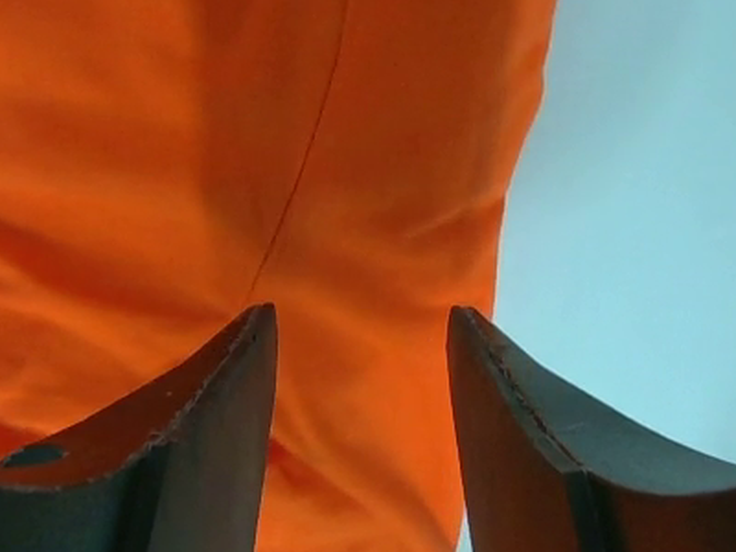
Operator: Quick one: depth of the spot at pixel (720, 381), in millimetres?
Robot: 223 mm
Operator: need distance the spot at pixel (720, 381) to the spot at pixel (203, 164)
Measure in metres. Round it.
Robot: 0.17 m
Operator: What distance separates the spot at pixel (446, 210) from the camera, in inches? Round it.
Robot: 7 in
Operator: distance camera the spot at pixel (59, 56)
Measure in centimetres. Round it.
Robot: 17 cm
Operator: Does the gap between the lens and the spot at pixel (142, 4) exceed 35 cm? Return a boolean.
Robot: false
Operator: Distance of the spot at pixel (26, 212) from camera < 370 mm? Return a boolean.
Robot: true
